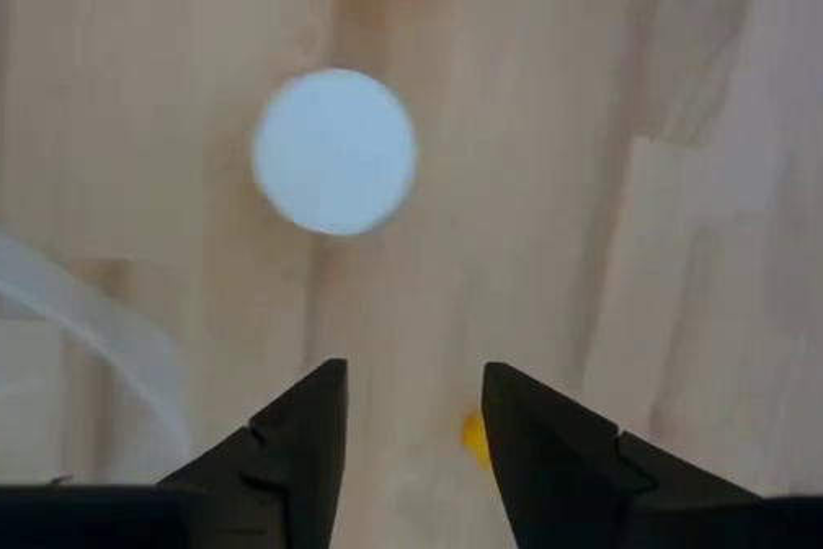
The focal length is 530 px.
- Quick one: is the white cap under 83 mm wide?
- Yes.
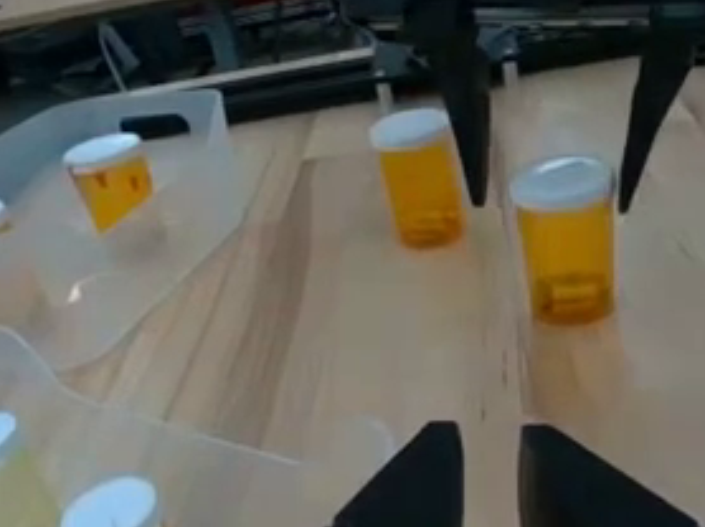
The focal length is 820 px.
- Quick one: is the bottle under 66 mm wide?
- Yes.
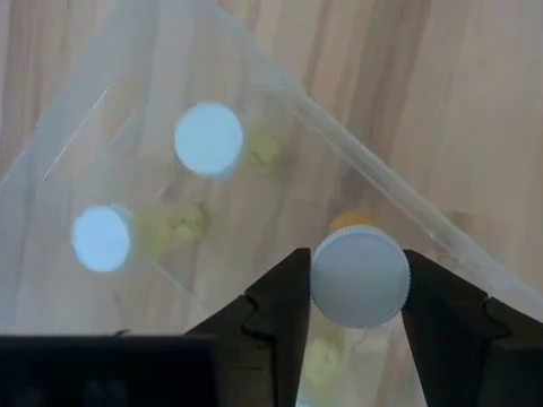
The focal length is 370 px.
- Quick one: is the white-capped bottle under 60 mm wide?
- Yes.
